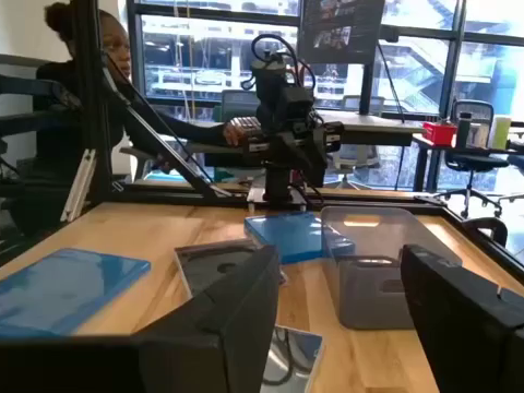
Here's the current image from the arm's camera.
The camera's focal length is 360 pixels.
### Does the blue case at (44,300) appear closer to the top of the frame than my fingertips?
No

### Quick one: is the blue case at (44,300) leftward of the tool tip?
Yes

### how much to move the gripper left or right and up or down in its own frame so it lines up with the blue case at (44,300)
Left: 30.6 cm and down: 18.7 cm

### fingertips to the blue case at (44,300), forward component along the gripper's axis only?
~22.6 cm

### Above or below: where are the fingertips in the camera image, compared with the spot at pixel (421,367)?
Above

